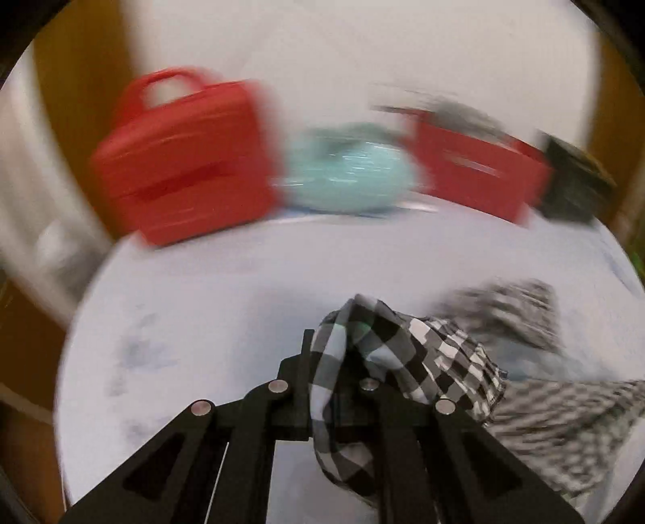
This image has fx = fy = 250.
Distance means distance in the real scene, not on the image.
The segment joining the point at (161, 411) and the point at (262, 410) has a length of 11 inches.
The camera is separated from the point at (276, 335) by 12 inches.
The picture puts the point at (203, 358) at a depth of 11 inches.
